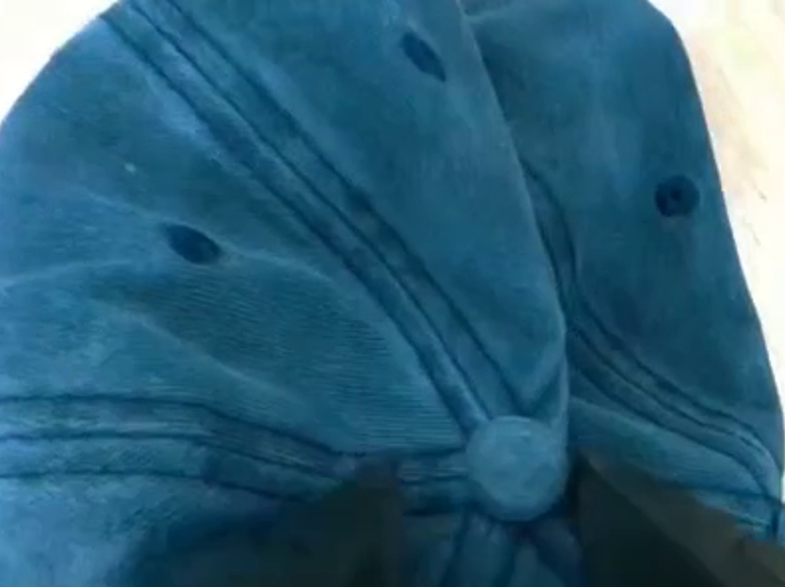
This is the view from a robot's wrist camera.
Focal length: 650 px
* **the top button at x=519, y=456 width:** 1.6 cm.
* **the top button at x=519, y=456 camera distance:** 10.4 cm.
